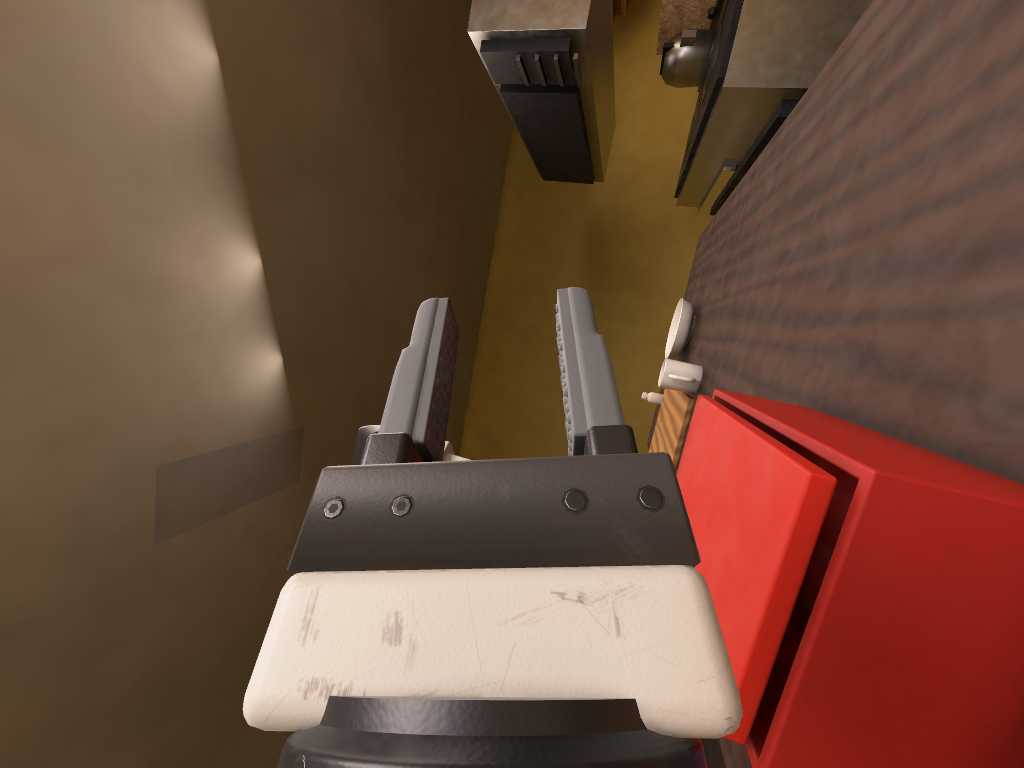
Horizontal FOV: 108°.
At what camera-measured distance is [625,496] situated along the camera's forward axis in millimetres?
65

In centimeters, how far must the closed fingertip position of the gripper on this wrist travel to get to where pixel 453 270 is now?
444.2

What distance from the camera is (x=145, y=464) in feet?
5.86

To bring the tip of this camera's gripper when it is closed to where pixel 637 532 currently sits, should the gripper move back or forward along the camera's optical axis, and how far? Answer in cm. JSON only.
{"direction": "back", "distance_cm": 6.7}

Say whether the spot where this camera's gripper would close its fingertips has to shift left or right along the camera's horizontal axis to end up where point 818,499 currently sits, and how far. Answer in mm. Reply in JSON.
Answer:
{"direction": "right", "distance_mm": 152}

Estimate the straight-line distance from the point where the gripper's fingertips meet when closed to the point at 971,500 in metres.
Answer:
0.21

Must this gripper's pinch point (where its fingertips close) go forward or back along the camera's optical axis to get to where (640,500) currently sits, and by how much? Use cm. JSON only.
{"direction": "back", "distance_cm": 6.4}

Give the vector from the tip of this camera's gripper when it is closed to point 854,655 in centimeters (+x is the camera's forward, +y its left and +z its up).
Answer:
(4.8, -16.4, -15.3)

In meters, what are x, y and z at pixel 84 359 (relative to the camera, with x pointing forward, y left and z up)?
(1.500, 1.727, 0.099)

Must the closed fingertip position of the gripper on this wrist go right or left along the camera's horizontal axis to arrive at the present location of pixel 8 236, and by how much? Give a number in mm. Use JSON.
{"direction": "left", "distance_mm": 1700}

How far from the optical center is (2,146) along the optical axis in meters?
1.20

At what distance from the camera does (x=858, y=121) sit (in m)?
0.46

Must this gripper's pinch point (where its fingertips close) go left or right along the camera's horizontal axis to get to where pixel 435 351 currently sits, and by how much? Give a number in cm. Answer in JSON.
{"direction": "left", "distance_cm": 2.0}

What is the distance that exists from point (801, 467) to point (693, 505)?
7.46 inches

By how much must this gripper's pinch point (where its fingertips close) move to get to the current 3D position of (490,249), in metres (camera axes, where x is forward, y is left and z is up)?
(5.102, 0.301, 1.870)

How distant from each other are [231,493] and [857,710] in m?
2.83

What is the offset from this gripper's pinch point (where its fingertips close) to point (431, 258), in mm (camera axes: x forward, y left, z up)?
(3684, 824, 1264)

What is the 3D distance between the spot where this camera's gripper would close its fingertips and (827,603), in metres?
0.21

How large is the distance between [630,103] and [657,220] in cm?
147.5

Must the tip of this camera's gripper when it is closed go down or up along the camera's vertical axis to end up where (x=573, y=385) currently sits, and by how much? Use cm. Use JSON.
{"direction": "down", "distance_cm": 2.5}
